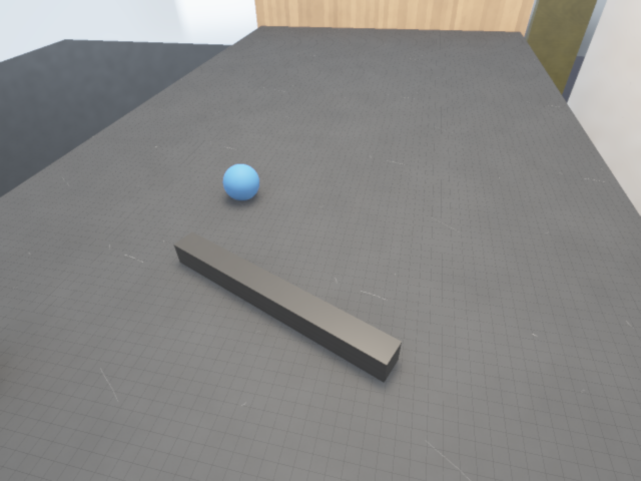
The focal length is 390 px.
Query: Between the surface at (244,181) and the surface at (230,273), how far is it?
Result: around 12.9 centimetres
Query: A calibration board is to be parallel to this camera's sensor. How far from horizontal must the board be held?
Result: around 50°
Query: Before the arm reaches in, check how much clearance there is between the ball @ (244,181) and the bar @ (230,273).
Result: around 7.4 centimetres
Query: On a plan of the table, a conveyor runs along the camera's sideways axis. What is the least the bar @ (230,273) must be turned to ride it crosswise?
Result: around 53°
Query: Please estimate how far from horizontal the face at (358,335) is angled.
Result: around 0°
